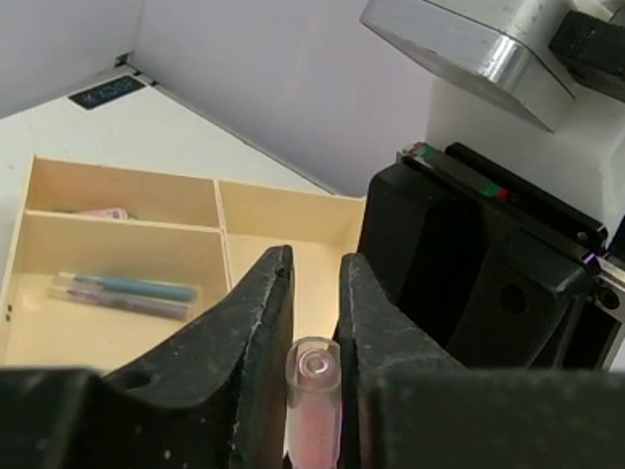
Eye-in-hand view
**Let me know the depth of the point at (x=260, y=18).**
80.1 cm

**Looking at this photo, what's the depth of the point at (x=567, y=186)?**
15.2 cm

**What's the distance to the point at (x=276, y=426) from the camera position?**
10.8 cm

